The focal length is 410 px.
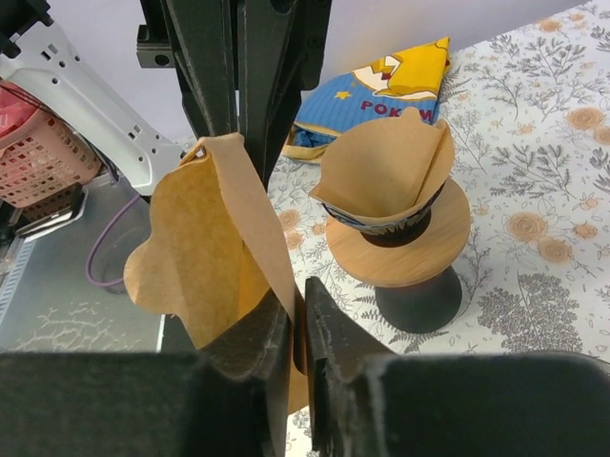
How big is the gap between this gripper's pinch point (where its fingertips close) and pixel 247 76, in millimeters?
72

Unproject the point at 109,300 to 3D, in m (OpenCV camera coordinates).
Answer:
(-0.302, 0.111, 0.628)

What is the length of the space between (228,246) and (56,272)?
724 millimetres

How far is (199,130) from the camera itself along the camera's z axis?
6.69 inches

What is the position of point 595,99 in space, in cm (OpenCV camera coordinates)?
(37.2, -16.6, 52.8)

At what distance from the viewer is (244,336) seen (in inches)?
3.43

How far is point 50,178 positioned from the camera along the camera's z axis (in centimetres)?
84.5

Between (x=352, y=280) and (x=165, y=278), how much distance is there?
378 mm

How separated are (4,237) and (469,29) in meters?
0.99

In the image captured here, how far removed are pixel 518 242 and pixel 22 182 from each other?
910mm

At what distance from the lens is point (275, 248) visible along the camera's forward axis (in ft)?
0.42

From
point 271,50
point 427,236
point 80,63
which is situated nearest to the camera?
point 271,50

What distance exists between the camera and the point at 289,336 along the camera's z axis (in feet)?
0.35

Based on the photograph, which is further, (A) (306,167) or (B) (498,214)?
(A) (306,167)

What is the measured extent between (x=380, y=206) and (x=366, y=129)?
6.2 cm

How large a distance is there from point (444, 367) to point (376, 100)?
25.26 inches

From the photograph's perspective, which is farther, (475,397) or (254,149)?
(254,149)

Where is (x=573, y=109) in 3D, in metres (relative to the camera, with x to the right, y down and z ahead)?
(0.345, -0.153, 0.530)

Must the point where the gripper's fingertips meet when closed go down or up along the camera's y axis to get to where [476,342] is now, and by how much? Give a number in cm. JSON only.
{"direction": "down", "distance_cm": 9.1}

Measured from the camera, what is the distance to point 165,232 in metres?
0.13

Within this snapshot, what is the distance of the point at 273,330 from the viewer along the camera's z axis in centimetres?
9.1

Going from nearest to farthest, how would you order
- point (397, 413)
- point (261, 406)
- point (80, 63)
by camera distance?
point (397, 413), point (261, 406), point (80, 63)

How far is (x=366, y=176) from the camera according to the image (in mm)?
329

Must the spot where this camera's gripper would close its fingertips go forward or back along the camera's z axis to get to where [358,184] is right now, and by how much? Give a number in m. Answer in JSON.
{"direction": "forward", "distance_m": 0.178}

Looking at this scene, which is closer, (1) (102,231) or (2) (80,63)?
(2) (80,63)

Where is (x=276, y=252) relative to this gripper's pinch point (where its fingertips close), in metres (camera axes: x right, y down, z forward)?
(-0.006, -0.013, -0.023)

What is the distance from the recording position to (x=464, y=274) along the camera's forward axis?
448mm
